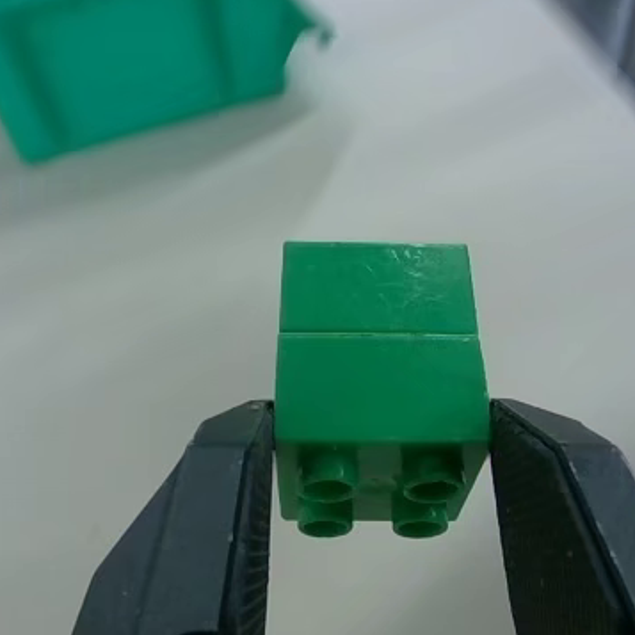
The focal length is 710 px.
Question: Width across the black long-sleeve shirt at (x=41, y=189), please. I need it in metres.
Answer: I'd need a view that shows the black long-sleeve shirt, and this one doesn't.

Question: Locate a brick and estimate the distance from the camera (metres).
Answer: (x=381, y=385), 0.097 m

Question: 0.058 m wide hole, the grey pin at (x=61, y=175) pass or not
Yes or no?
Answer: This photo doesn't show any grey pin.

